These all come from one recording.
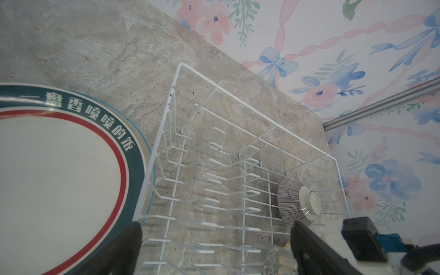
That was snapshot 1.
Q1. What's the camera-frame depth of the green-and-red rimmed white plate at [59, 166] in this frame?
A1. 16.9 centimetres

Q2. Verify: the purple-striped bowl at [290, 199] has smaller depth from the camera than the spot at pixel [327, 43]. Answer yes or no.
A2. yes

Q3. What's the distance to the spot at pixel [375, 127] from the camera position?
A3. 66.5 centimetres

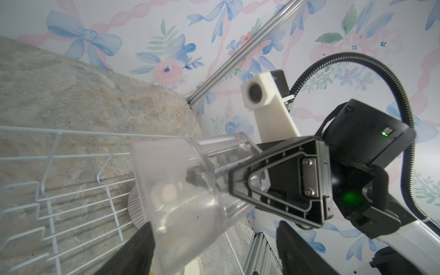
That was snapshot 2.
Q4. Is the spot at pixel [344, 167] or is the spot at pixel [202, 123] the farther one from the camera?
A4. the spot at pixel [202, 123]

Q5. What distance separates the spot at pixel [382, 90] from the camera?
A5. 52.7 centimetres

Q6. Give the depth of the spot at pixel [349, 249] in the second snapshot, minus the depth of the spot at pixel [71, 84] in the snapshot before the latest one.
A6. 37.0 centimetres

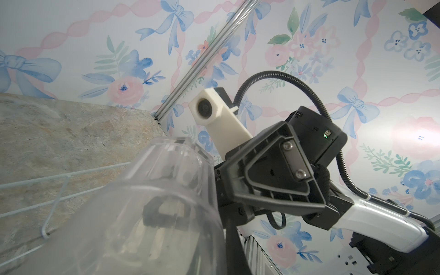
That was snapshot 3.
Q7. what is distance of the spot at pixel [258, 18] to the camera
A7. 65.5 centimetres

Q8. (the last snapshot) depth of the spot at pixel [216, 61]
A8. 72.4 centimetres

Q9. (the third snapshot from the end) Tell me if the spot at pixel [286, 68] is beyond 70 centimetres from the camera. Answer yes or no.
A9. no

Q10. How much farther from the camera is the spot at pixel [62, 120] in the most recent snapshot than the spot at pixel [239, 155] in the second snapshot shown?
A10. 27.8 centimetres

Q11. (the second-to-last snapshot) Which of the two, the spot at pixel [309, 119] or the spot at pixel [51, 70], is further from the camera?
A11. the spot at pixel [309, 119]

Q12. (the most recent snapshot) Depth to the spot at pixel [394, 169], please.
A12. 54.1 centimetres

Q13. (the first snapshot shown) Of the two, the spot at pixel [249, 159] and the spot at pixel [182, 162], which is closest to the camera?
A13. the spot at pixel [182, 162]

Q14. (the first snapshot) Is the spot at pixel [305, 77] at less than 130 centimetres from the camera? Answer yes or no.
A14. yes

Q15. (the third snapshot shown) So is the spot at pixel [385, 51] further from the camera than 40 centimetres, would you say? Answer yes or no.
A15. yes

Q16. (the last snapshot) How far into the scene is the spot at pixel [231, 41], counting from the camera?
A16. 69.6 centimetres

